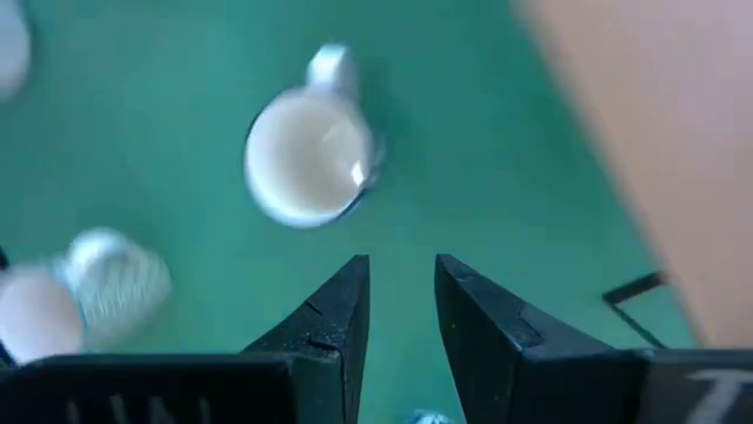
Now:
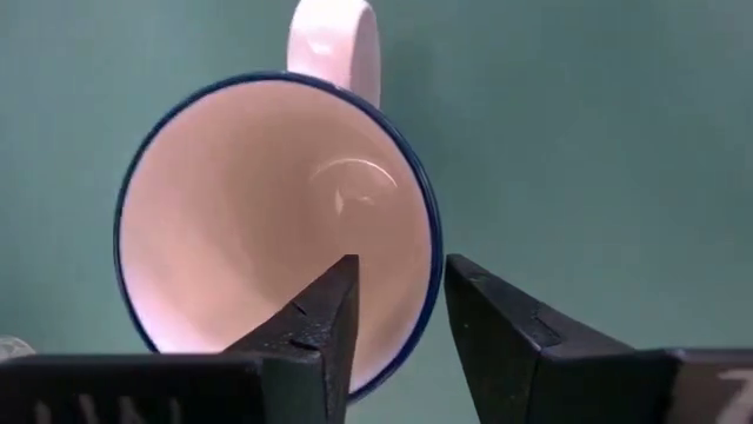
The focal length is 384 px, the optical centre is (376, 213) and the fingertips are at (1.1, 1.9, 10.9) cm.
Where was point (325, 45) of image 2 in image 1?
[326, 76]
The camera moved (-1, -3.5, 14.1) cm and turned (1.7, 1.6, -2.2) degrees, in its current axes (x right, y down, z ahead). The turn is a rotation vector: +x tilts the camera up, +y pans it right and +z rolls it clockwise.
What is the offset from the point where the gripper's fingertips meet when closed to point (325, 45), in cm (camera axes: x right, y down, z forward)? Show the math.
Match in image 1: (326, 76)
Lens distortion: small
With the camera's turn undone = (326, 76) rotated by (-1.7, -1.6, 2.2) degrees = (321, 86)
Disparity in y = 86 - 45 = 41 px
Pixels from centre = 86 - 213 = -127 px
Depth = (focal length * move down - pixels from centre * move ahead) / disparity = (384 * (-3.5) - (-127) * 14.1) / 41 = (-1344 - (-1790.7)) / 41 = 446.7 / 41 = 10.9 cm
Right of the camera = (x - centre x) * depth / focal length = (325 - 376) * 10.9 / 384 = -1.4 cm
Down from the camera = (y - centre y) * depth / focal length = (45 - 213) * 10.9 / 384 = -4.8 cm
From the fingertips = (right, down, depth) - fingertips = (-1.4, -4.8, 10.9) - (1.1, 1.9, 10.9) = (-2.5, -6.7, 0.0) cm
Between the fingers? no
